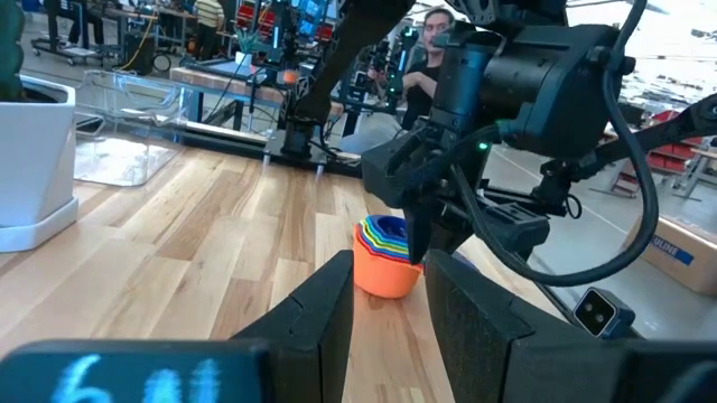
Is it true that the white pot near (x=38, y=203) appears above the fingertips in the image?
Yes.
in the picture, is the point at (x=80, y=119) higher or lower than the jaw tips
In the picture, the point at (x=80, y=119) appears higher than the jaw tips.
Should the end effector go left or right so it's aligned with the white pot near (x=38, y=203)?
Left.
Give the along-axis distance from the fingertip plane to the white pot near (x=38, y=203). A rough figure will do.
Estimated 0.21m.
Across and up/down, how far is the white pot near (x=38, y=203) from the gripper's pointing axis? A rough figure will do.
You'd move 0.31m left and 0.06m down.
